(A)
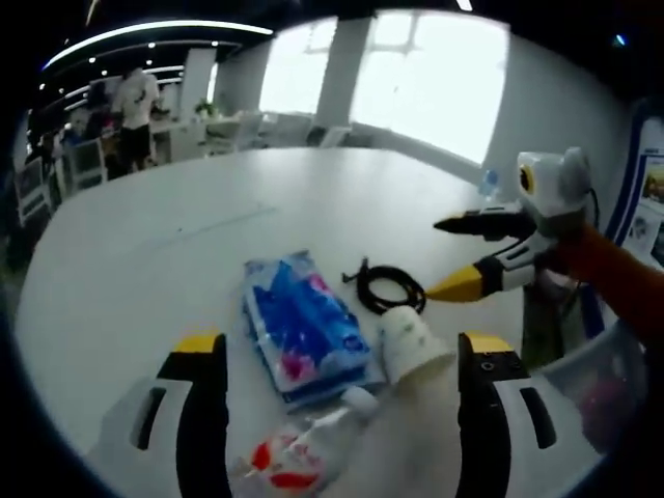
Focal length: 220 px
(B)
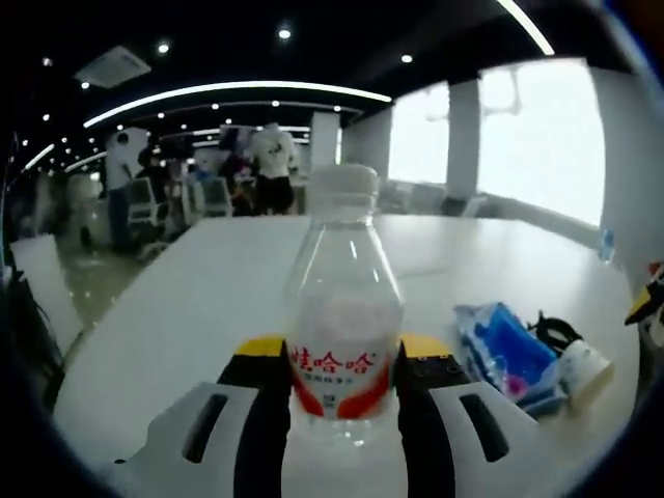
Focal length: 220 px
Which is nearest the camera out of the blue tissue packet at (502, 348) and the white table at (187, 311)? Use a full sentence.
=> Between the blue tissue packet at (502, 348) and the white table at (187, 311), the one closer to the camera is the blue tissue packet.
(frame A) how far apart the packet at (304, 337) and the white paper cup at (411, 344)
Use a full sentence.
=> Measured in 3D, the distance from the packet at (304, 337) to the white paper cup at (411, 344) is 100 mm.
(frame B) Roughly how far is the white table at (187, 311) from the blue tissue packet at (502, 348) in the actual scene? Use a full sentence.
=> The distance from the white table at (187, 311) to the blue tissue packet at (502, 348) is 427 mm.
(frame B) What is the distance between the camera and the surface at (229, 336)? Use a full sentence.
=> Looking through the camera, the surface at (229, 336) is about 235 mm away.
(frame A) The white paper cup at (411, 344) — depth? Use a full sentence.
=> Measured from the camera, the white paper cup at (411, 344) is 183 mm away.
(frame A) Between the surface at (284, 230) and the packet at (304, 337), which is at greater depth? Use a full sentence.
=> Measured from the camera, the farther of the surface at (284, 230) and the packet at (304, 337) is the surface at (284, 230).
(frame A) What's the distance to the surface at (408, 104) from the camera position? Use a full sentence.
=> The estimated depth of the surface at (408, 104) from the camera is 2070 mm.
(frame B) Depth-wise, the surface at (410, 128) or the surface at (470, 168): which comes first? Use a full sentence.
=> Between the surface at (410, 128) and the surface at (470, 168), the lens is nearest to the surface at (470, 168).
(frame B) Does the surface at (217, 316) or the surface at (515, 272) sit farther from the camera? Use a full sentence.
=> Of the surface at (217, 316) and the surface at (515, 272), the one with the larger depth is the surface at (515, 272).
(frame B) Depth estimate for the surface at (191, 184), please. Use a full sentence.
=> Seen from the camera, the surface at (191, 184) lies at a depth of 2652 mm.
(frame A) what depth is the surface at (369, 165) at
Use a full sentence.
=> Relative to the camera, the surface at (369, 165) sits at a depth of 1076 mm.
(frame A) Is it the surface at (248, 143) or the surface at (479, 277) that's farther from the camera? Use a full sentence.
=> As for the surface at (248, 143) and the surface at (479, 277), the farther away is the surface at (248, 143).
